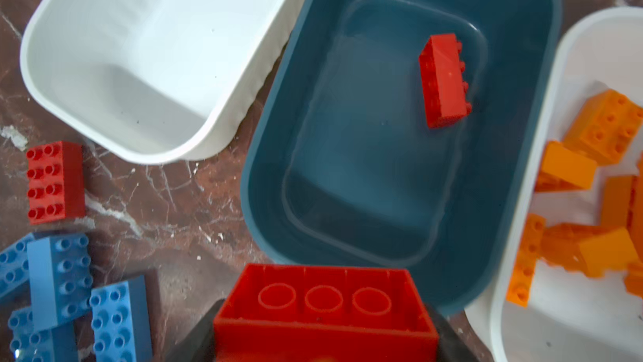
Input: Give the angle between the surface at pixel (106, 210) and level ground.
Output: 0°
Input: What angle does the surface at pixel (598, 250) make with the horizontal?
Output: 1°
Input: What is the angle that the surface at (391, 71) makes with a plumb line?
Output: 90°
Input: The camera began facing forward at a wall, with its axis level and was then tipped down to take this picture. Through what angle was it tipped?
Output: 85°
